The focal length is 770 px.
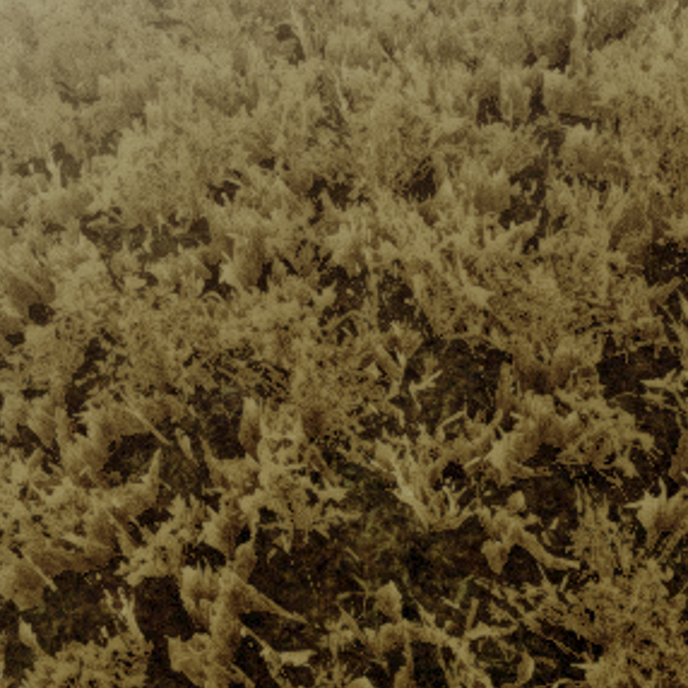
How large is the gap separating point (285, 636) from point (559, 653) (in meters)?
0.94

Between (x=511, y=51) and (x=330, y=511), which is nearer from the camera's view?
(x=330, y=511)

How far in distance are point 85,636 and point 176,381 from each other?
3.53 ft

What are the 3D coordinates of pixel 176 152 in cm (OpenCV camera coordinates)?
(-93, -107, 411)

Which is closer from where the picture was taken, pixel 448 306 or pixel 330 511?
pixel 330 511

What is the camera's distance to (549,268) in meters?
3.51

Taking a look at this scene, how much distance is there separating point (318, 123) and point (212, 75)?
76 cm

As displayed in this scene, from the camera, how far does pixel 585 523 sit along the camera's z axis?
2.99m

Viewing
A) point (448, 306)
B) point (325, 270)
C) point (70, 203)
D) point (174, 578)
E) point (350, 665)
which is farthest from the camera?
point (70, 203)

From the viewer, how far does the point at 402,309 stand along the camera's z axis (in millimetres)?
3901

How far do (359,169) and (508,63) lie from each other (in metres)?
1.30

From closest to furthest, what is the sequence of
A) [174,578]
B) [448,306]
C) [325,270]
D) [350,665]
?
[350,665], [174,578], [448,306], [325,270]

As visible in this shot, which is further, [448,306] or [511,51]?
[511,51]

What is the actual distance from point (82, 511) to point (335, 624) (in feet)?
3.60

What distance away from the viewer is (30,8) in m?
5.53

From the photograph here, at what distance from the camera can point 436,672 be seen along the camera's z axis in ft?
10.0

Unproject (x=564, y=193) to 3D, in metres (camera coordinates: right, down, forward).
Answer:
(1.02, -0.75, 3.94)

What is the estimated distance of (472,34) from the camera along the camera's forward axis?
4.48 metres

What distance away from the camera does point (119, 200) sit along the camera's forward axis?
4079mm

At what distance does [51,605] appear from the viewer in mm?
3243

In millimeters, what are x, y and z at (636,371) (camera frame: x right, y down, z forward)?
(1163, 69, 3625)

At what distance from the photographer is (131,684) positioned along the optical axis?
2.78 metres

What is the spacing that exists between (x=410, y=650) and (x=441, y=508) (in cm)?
59
